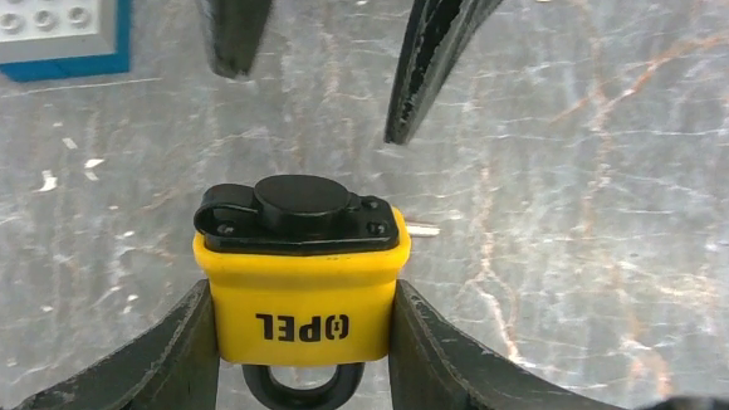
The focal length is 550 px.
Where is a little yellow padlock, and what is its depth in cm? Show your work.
Position in the image: (302, 245)
Endpoints: (207, 275), (389, 314)
Size in pixels = √((389 - 207)² + (314 - 275)²) = 186 px
Real size ≈ 4.3 cm
Distance = focal length · real size / size in pixels = 550 · 4.3 / 186 = 12.7 cm
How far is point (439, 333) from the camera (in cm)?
10.5
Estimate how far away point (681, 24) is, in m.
0.262
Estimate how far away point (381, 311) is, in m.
0.127
